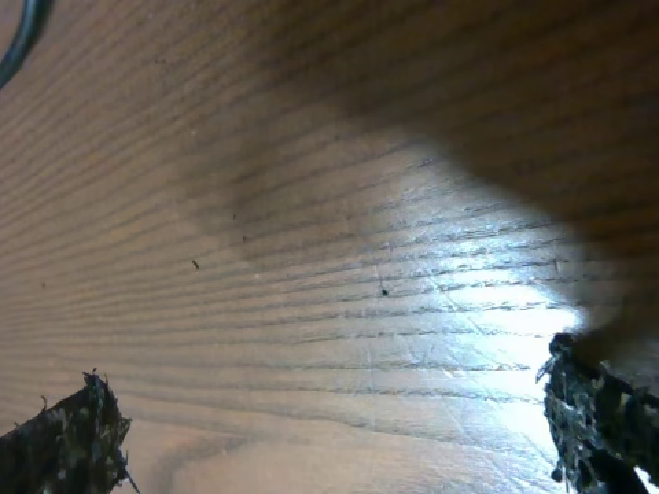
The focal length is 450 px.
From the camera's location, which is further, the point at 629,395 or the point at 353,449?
the point at 353,449

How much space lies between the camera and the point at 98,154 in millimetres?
127

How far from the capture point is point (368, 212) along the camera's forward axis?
9.5 centimetres

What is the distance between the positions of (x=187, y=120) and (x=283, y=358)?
0.07m

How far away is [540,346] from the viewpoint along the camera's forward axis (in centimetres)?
9.1

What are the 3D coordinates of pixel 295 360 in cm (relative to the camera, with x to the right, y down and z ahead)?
(-1.0, 3.2, 12.6)

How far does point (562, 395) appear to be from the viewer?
0.09 meters

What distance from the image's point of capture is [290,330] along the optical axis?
12.2cm

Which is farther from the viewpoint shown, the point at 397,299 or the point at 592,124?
the point at 397,299

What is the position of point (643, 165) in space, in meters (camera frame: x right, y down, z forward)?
(0.049, -0.013, 0.070)

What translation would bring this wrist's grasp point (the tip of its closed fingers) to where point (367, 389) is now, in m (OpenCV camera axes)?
(0.011, 0.003, 0.023)

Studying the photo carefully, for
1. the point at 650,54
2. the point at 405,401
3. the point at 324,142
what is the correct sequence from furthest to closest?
the point at 405,401
the point at 324,142
the point at 650,54

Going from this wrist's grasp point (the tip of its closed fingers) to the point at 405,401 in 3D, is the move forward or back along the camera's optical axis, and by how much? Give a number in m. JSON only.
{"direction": "forward", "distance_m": 0.019}

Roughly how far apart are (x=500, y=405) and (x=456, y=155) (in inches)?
2.31

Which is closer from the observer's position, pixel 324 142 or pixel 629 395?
pixel 629 395

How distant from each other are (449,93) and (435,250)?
1.22 inches

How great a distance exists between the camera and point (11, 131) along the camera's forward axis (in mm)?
141

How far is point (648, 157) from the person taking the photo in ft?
0.23

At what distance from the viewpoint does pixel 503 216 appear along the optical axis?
8.3cm

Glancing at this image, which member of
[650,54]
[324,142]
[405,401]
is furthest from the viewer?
[405,401]

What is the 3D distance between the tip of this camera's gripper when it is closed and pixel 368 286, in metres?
0.03

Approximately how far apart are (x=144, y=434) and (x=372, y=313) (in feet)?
0.46

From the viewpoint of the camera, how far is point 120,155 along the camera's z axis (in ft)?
0.40

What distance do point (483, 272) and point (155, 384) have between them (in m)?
0.13

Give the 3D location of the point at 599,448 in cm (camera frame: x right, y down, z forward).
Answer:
(5.0, 3.7, 8.2)

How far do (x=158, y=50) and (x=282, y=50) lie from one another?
0.110 ft

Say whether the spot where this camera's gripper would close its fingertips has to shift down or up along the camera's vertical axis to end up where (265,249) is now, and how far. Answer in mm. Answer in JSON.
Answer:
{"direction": "up", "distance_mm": 34}
